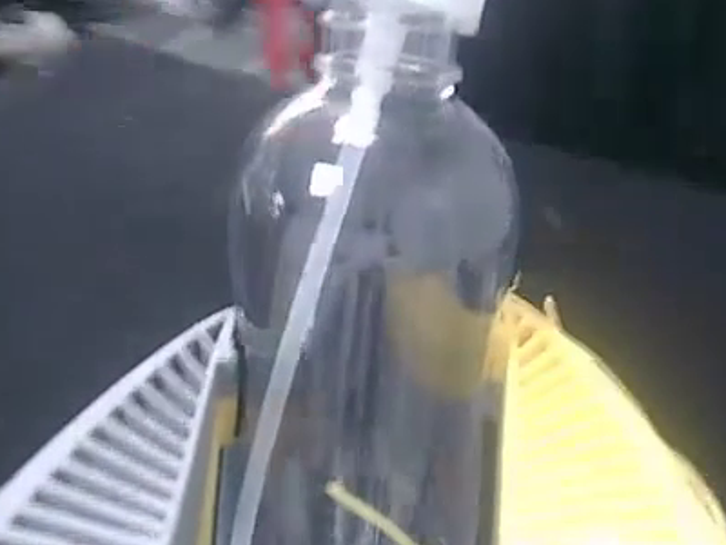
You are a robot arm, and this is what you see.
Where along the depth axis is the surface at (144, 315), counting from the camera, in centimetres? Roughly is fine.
The depth is 38 cm.

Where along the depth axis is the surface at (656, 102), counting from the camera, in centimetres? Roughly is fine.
The depth is 59 cm.

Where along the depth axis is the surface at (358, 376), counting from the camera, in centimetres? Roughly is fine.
The depth is 11 cm.

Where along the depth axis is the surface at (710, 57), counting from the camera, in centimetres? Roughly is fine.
The depth is 56 cm.

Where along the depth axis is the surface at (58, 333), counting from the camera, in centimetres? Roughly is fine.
The depth is 38 cm.

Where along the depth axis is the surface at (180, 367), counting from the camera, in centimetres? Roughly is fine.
The depth is 11 cm.

